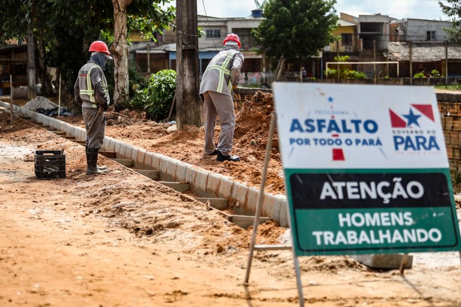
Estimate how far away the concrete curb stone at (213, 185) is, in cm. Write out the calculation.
Edge pixels: (215, 173), (212, 197)
Real size ~ 33.1 cm
Size in pixels = sqrt((215 - 212)**2 + (197 - 173)**2) = 24 px
Focal length ~ 690 px
Distance = focal length * real size / size in pixels = 690 * 33.1 / 24 = 951.6 cm
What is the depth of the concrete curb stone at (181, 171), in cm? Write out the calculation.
Edge pixels: (180, 162), (180, 181)
Real size ~ 29.7 cm
Size in pixels = 181 - 162 = 19 px
Distance = focal length * real size / size in pixels = 690 * 29.7 / 19 = 1078.6 cm
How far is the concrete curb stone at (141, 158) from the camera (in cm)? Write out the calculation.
Edge pixels: (141, 148), (141, 168)
Real size ~ 36.6 cm
Size in pixels = 168 - 148 = 20 px
Distance = focal length * real size / size in pixels = 690 * 36.6 / 20 = 1262.7 cm
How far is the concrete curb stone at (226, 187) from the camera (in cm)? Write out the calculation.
Edge pixels: (227, 176), (223, 197)
Real size ~ 27.9 cm
Size in pixels = sqrt((227 - 223)**2 + (197 - 176)**2) = 21 px
Distance = focal length * real size / size in pixels = 690 * 27.9 / 21 = 916.7 cm
